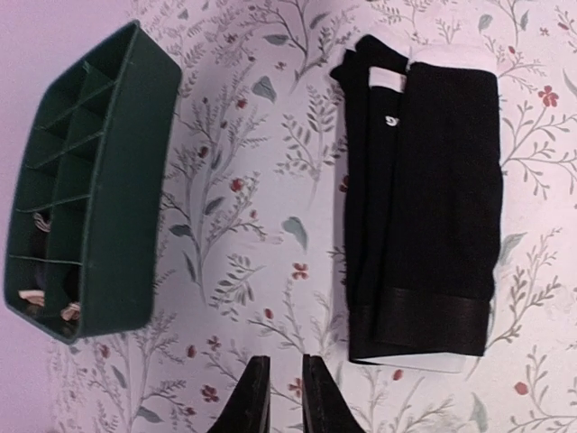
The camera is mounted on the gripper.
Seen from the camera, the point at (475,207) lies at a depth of 15 cm.
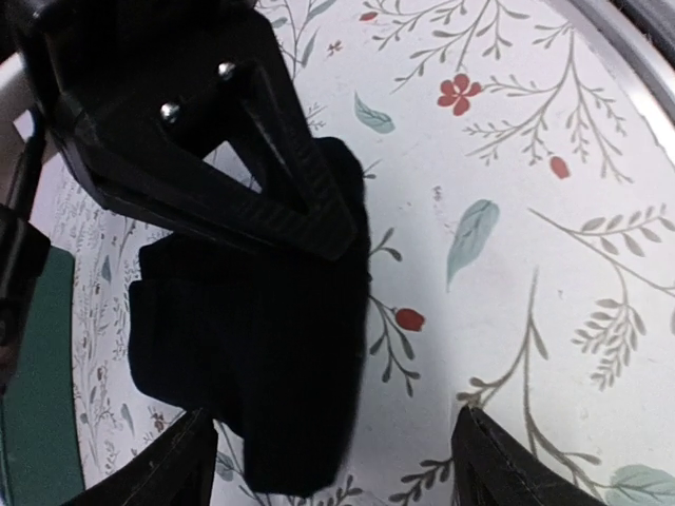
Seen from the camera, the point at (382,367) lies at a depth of 12 cm.
